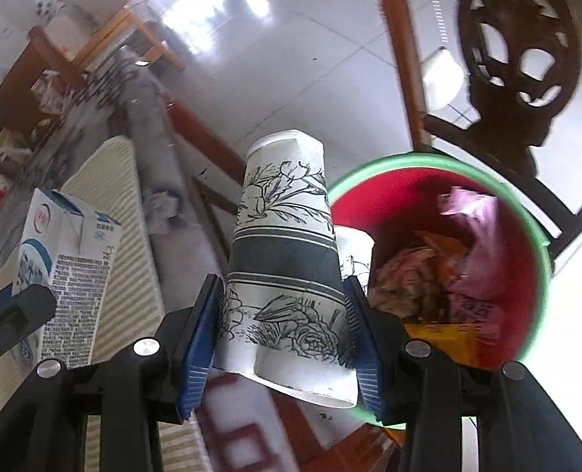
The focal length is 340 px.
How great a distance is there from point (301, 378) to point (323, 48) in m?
1.613

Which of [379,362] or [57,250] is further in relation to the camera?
[57,250]

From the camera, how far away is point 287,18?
1.642 metres

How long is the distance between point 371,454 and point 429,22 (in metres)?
1.565

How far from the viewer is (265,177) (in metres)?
0.112

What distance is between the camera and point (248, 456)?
0.648ft

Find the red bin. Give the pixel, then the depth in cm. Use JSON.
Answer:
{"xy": [521, 216], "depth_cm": 24.6}

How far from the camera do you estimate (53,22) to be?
1.866m

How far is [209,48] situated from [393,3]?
1.911m

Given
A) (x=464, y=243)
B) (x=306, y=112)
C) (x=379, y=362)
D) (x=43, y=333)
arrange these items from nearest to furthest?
(x=379, y=362), (x=43, y=333), (x=464, y=243), (x=306, y=112)

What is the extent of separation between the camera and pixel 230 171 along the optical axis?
0.994m

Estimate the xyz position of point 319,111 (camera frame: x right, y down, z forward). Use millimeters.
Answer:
(118, -495, 1271)

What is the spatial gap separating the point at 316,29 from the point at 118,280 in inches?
64.42

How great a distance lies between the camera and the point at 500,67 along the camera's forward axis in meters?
0.304

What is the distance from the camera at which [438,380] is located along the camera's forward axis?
2.62 inches

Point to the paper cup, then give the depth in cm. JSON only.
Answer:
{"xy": [285, 271], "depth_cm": 9.8}

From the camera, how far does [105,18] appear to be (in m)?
2.312

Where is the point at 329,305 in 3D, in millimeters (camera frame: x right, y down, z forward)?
(11, 21, 97)

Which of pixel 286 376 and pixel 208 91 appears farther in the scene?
pixel 208 91
